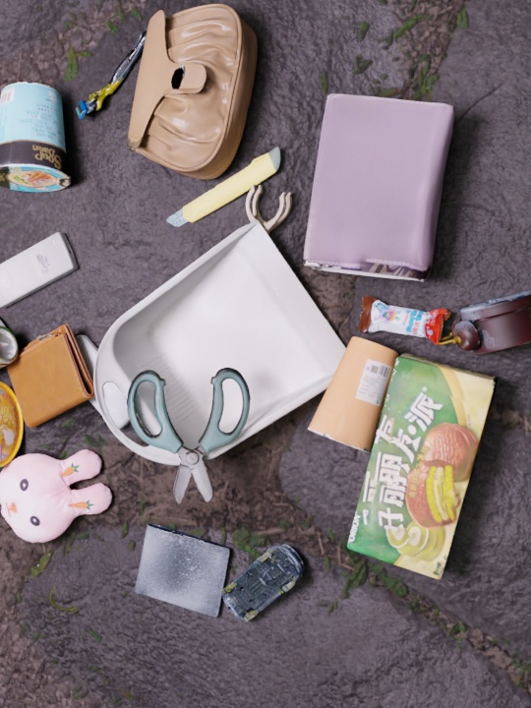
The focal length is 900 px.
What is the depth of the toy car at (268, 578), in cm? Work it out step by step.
Edge pixels: (230, 611), (298, 552)
Physical size parallel to the image plane ≈ 11.3 cm
Size in the image = √((298 - 230)² + (611 - 552)²) = 90 px
Depth = focal length · physical size / size in the image = 900 · 11.3 / 90 = 113.0 cm
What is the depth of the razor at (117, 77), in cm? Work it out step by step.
Edge pixels: (145, 42), (78, 115)
Physical size parallel to the image plane ≈ 13.0 cm
Size in the image = √((145 - 78)² + (115 - 42)²) = 99 px
Depth = focal length · physical size / size in the image = 900 · 13.0 / 99 = 118.2 cm
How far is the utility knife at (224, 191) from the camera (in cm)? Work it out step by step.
Edge pixels: (172, 226), (281, 153)
Physical size parallel to the image plane ≈ 16.5 cm
Size in the image = √((281 - 172)² + (226 - 153)²) = 131 px
Depth = focal length · physical size / size in the image = 900 · 16.5 / 131 = 113.4 cm
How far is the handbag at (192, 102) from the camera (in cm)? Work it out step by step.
Edge pixels: (217, 4), (185, 176)
Physical size parallel to the image plane ≈ 21.4 cm
Size in the image = √((217 - 185)² + (176 - 4)²) = 175 px
Depth = focal length · physical size / size in the image = 900 · 21.4 / 175 = 110.1 cm
